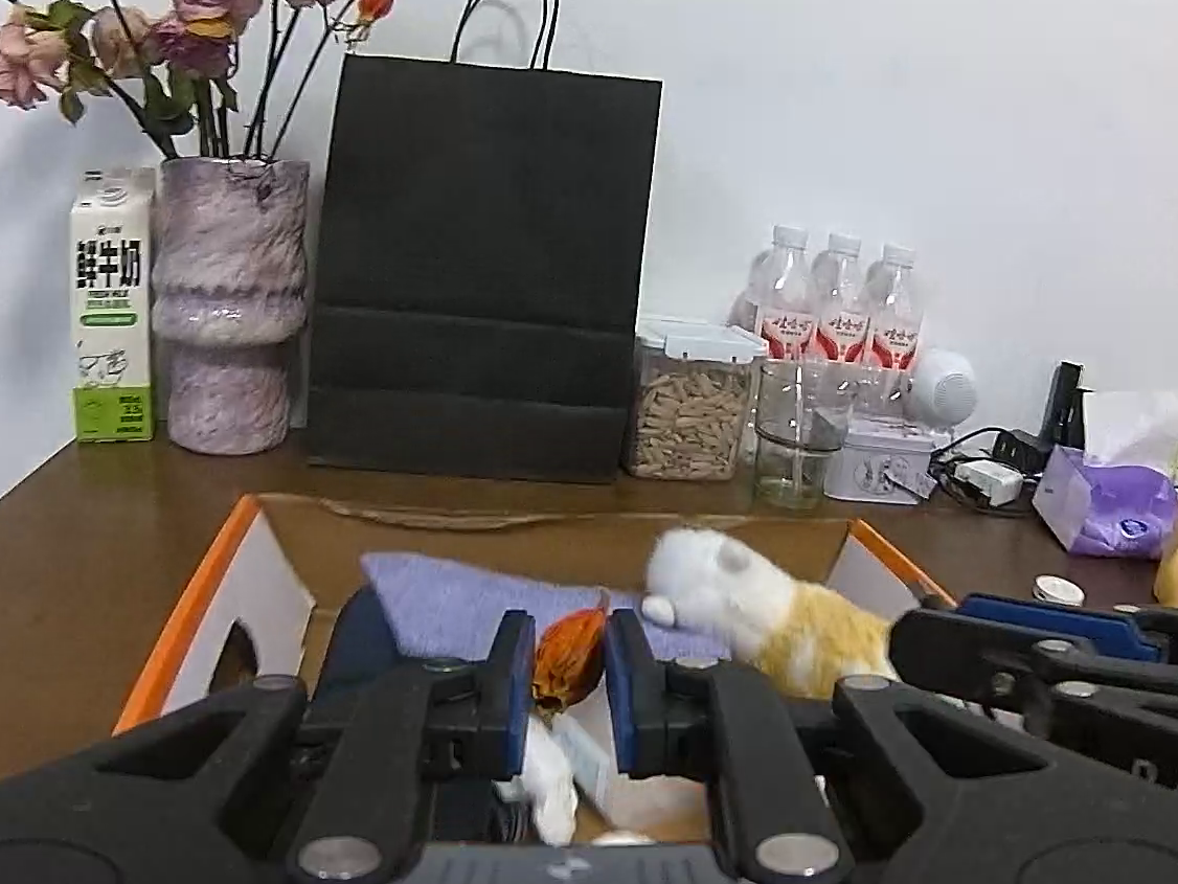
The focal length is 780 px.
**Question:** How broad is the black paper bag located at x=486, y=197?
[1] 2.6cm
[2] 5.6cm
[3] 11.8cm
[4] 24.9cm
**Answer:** 4

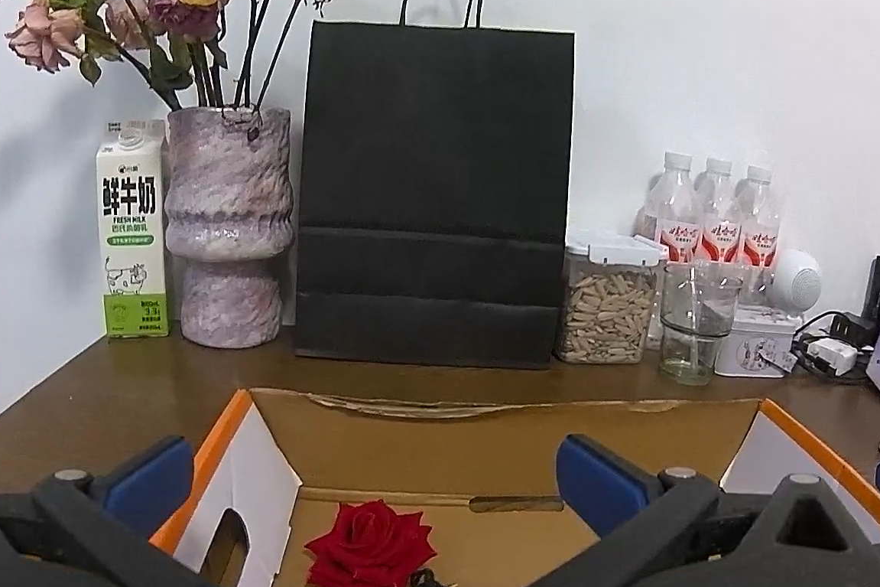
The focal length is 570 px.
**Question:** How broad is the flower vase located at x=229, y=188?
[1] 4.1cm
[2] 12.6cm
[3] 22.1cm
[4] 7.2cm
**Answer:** 2

